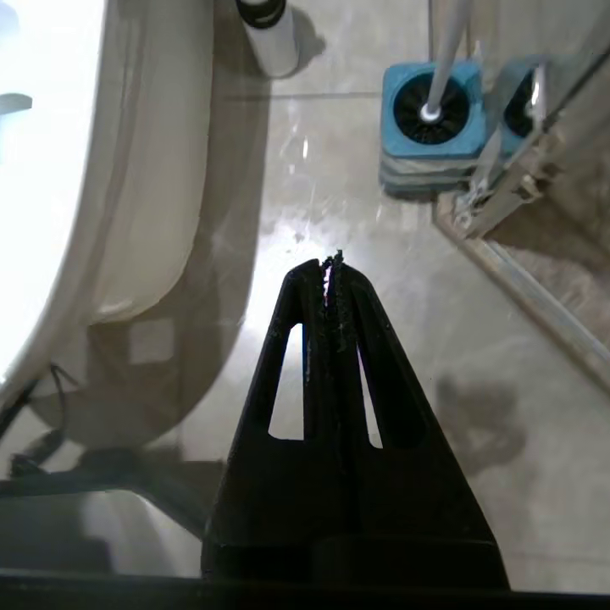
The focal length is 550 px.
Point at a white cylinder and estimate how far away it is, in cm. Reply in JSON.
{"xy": [273, 38], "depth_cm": 67.4}
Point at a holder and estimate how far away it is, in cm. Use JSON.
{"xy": [434, 139], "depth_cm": 57.1}
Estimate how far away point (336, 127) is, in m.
0.756
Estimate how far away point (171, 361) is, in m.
0.768
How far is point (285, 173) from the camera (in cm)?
76.0
